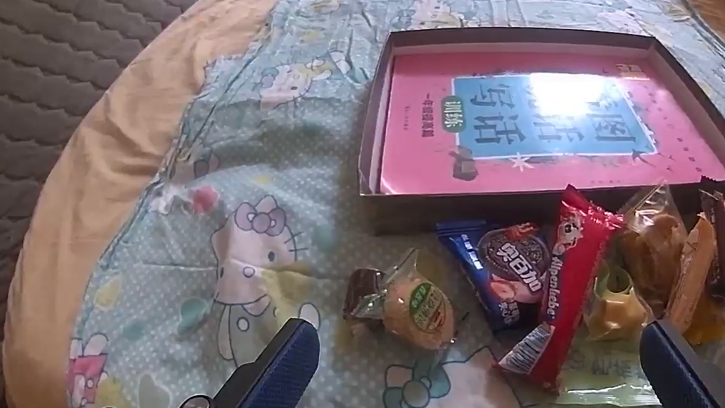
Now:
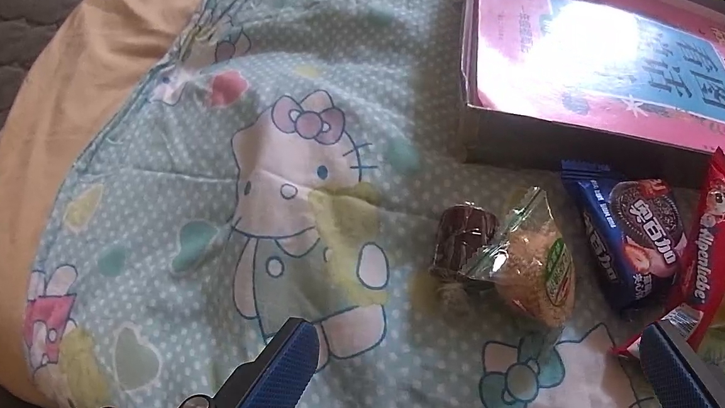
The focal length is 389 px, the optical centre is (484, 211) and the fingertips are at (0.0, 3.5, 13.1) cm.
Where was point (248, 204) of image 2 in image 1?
[223, 283]
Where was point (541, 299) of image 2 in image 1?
[410, 328]
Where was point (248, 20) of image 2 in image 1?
[215, 141]
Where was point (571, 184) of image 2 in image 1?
[446, 240]
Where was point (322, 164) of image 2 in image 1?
[271, 250]
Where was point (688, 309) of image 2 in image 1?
[545, 326]
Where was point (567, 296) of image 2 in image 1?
[442, 326]
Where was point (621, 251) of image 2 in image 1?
[487, 286]
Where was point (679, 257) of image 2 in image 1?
[543, 284]
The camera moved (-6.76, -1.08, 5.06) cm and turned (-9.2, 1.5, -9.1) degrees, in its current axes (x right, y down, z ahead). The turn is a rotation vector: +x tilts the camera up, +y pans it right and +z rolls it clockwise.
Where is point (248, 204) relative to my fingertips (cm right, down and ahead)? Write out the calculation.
Same point in image 1: (223, 283)
Lens distortion: too large to triangulate
Estimated depth: about 14.6 cm
Right of the camera: about -10.2 cm
Down from the camera: about -0.3 cm
Offset = (right, down, depth) - fingertips = (-10.2, -0.3, 14.6) - (0.0, 3.5, 13.1) = (-10.2, -3.8, 1.5) cm
Between the fingers? no
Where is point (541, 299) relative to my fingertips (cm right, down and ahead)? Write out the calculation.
Same point in image 1: (410, 328)
Lens distortion: small
Without the rotation = (410, 328) rotated by (9.2, -1.5, 9.1) degrees = (390, 250)
Disparity in x = 390 - 541 = -151 px
Pixels from centre = 390 - 484 = -94 px
Depth = (focal length * move right - pixels from centre * move ahead) / disparity = (389 * (-6.76) - (-94) * 5.06) / (-151) = (-2629.64 - (-475.64)) / (-151) = -2154 / (-151) = 14.3 cm
Right of the camera = (x - centre x) * depth / focal length = (541 - 484) * 14.3 / 389 = 2.1 cm
Down from the camera = (y - centre y) * depth / focal length = (299 - 211) * 14.3 / 389 = 3.2 cm
Offset = (right, down, depth) - fingertips = (2.1, 3.2, 14.3) - (0.0, 3.5, 13.1) = (2.1, -0.3, 1.2) cm
Between the fingers? maybe
